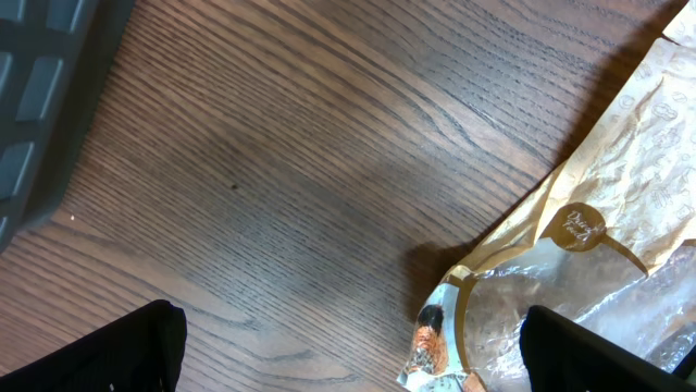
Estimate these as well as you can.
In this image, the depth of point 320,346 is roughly 21.2 cm.
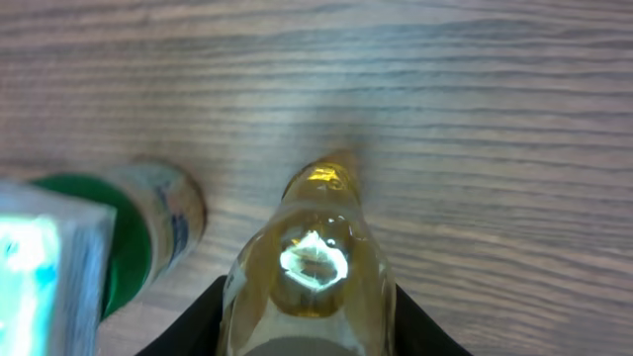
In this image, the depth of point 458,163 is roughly 18.6 cm.
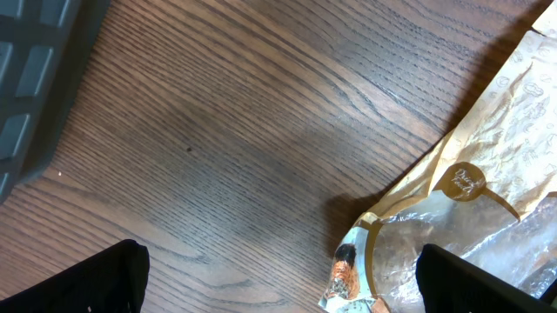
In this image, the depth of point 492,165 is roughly 15.5 cm.
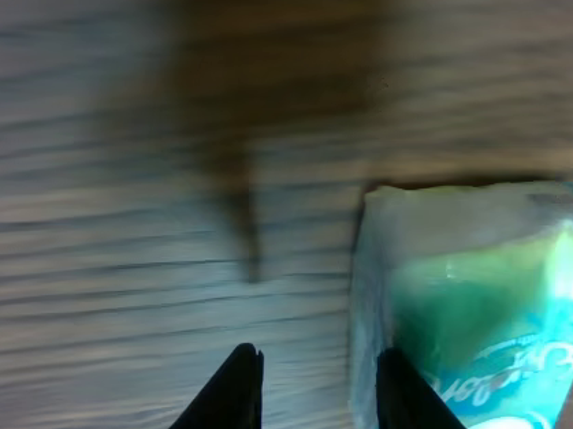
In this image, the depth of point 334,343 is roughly 12.4 cm.
